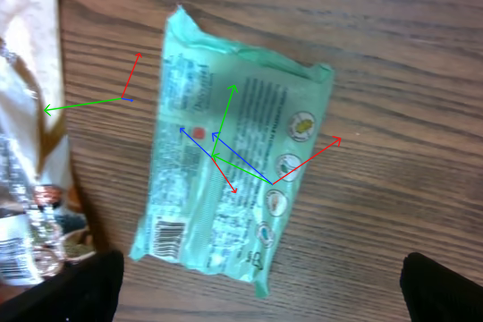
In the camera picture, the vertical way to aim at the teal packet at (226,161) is up.
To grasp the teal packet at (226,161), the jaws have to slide left.
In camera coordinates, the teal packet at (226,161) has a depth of 143 mm.
